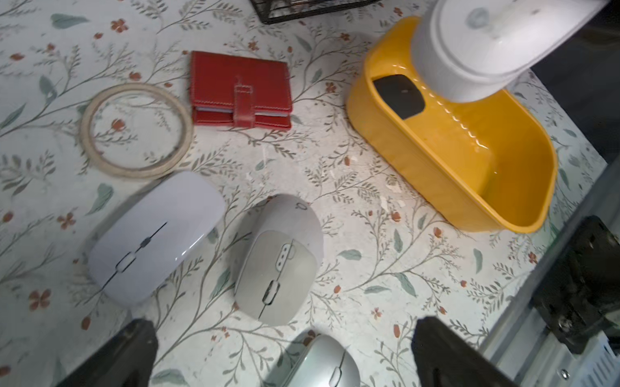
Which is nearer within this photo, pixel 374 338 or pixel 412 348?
pixel 412 348

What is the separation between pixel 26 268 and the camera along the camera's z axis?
0.182 meters

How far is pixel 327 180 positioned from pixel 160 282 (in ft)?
0.601

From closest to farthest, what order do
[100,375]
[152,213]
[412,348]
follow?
[100,375], [412,348], [152,213]

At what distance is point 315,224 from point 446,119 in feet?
0.864

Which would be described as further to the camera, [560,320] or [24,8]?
[560,320]

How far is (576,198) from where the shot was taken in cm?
45.6

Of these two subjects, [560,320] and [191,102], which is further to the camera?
[560,320]

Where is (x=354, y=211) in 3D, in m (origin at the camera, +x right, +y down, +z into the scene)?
(0.046, 0.018, 0.303)

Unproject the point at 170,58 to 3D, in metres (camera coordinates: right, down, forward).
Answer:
(-0.149, -0.134, 0.268)

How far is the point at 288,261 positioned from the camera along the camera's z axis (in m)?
0.223

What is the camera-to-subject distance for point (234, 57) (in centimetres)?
27.7

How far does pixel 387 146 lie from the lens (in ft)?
1.025

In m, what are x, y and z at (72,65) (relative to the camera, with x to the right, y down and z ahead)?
(-0.225, -0.113, 0.229)

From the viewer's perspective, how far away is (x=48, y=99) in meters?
0.214

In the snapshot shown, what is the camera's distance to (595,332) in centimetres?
36.0

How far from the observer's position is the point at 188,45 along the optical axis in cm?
28.0

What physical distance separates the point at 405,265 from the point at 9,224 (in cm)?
35.3

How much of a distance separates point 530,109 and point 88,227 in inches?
24.65

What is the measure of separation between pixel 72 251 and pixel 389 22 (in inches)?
18.72

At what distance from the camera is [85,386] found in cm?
6.4

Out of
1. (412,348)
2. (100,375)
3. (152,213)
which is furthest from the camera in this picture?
(152,213)

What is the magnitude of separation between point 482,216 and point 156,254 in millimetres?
308
